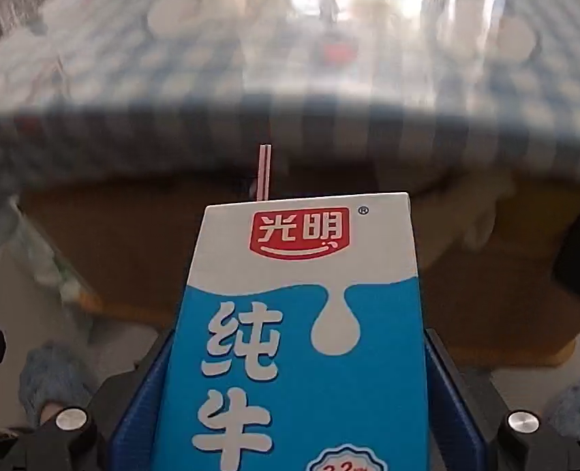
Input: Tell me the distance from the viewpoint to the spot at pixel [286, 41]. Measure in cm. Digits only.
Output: 21.7
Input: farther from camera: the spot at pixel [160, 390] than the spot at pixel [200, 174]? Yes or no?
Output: no
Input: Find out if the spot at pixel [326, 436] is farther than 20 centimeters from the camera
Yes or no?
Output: no
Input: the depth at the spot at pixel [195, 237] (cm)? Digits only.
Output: 32.2
